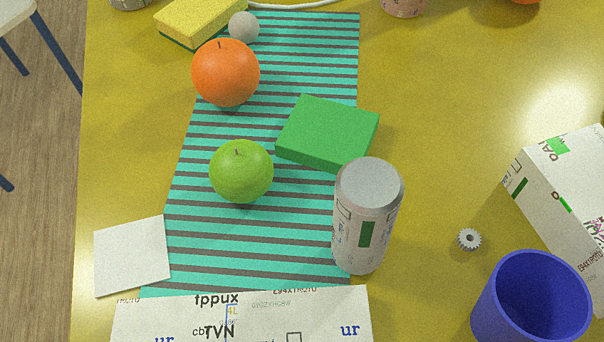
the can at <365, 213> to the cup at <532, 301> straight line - 18 centimetres.
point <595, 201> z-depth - 40 centimetres.
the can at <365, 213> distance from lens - 33 centimetres.
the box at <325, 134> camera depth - 50 centimetres.
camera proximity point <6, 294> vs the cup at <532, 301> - The cup at <532, 301>.
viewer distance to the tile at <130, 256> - 45 centimetres.
